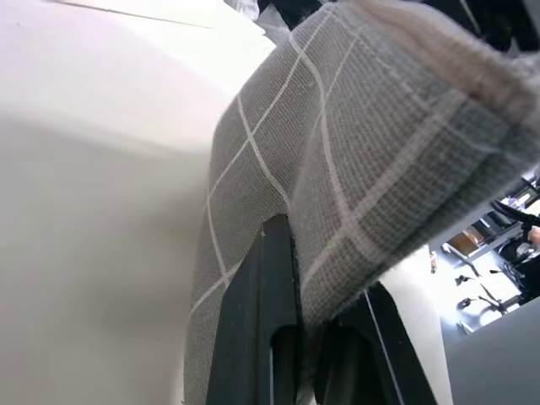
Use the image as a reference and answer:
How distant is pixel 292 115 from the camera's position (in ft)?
0.345

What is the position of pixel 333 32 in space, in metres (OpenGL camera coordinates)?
(0.019, 0.049, -0.094)

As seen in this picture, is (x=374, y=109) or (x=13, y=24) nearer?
(x=374, y=109)

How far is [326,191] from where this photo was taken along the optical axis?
2.54 inches

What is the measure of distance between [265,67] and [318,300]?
3.84 inches

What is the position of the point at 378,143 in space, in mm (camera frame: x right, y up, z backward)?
(20, 11, -59)

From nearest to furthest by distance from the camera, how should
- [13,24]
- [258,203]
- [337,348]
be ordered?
[337,348], [258,203], [13,24]

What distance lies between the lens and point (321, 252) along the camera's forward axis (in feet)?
0.201

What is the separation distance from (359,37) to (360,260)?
5.1 centimetres

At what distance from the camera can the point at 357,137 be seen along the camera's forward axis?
0.062m

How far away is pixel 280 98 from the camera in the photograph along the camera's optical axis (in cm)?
11.3

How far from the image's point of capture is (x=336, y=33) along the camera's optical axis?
0.299 feet

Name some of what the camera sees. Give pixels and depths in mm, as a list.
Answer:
- grey plaid pouch [355,168]: 60 mm

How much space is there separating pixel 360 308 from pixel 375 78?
0.044 metres

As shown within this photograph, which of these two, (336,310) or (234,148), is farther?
(234,148)

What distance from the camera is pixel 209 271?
115 mm

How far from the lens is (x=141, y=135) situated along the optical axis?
19.9 cm

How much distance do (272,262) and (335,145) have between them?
26 mm
